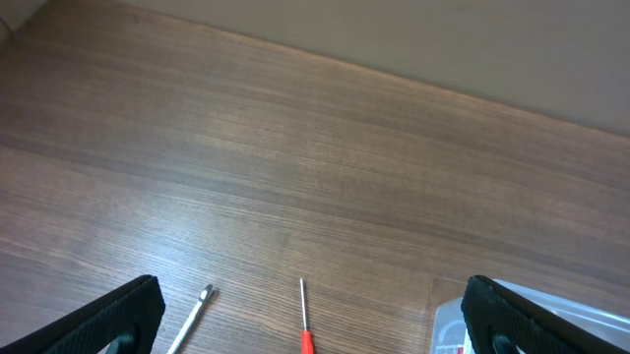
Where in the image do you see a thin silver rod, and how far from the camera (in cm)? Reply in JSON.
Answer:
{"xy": [195, 317], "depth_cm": 30.9}

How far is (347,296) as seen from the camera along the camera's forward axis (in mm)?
332

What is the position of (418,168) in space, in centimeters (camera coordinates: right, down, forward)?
(13.2, -1.2, 41.1)

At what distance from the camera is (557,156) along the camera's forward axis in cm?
44.0

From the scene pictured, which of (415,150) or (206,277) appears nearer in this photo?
(206,277)

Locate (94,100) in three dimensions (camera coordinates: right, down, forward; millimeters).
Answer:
(-291, -102, 415)

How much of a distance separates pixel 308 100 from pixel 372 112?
0.091m

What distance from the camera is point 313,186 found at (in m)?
0.386

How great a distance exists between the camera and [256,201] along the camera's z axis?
1.219ft

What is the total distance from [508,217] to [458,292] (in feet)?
0.397

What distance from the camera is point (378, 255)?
13.96 inches

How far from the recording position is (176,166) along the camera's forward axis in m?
0.382

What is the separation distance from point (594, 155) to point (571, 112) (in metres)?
0.069

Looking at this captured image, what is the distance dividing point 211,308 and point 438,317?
0.761 feet

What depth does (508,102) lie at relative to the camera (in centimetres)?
47.4

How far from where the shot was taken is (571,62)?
0.401 meters

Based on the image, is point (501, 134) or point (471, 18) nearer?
point (471, 18)

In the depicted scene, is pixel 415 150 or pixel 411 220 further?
pixel 415 150
